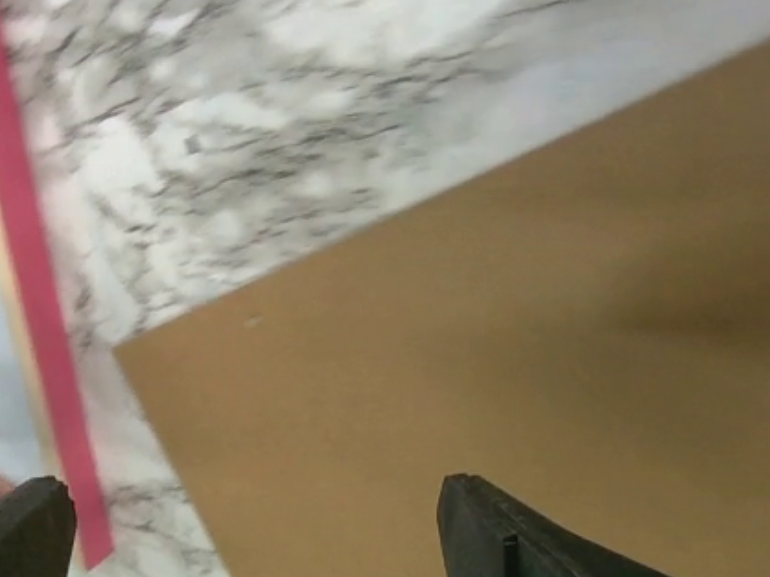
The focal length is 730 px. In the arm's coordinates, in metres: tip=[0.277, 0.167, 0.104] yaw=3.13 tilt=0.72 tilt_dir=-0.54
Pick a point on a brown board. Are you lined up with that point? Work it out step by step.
Brown board: pixel (618, 329)
Where the gripper would land if lowered vertically: (450, 337)
Error right in the picture ≈ 0.045 m
Error up in the picture ≈ 0.015 m
Picture right, in the arm's axes = (cos(yaw), sin(yaw)) = (cos(3.13), sin(3.13)) = (-1.000, 0.012)
Picture up, in the arm's axes = (-sin(yaw), cos(yaw)) = (-0.012, -1.000)
Move = error right × picture right + error up × picture up = 0.045 × (-1.000, 0.012) + 0.015 × (-0.012, -1.000) = (-0.045, -0.014) m
Target = tip + move = (0.277, 0.167) + (-0.045, -0.014) = (0.232, 0.153) m
Distance to move = √((-0.045)² + (-0.014)²) = 0.047 m
Lined up (within 0.02 m)? 0.047 ≥ 0.02, so no
